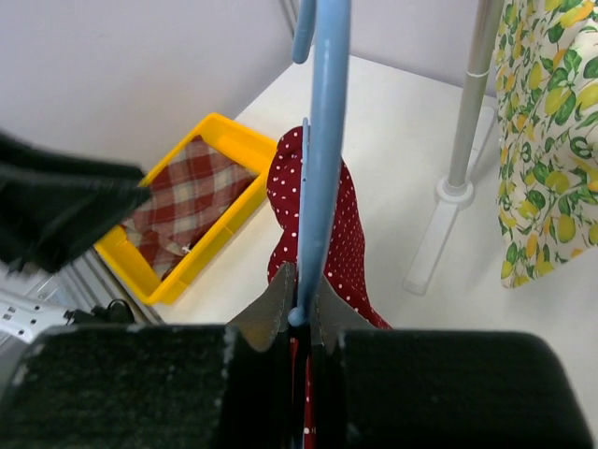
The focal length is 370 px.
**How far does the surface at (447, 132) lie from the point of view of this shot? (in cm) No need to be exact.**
About 67 cm from the camera.

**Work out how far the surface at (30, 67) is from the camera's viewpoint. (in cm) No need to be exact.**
Close to 62 cm.

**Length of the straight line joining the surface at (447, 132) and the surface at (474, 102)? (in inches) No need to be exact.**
Somewhere around 9 in.

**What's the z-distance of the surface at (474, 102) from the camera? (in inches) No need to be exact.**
It's 17 in away.

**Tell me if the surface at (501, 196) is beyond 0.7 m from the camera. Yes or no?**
no

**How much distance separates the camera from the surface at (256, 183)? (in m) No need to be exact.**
Looks like 0.67 m.

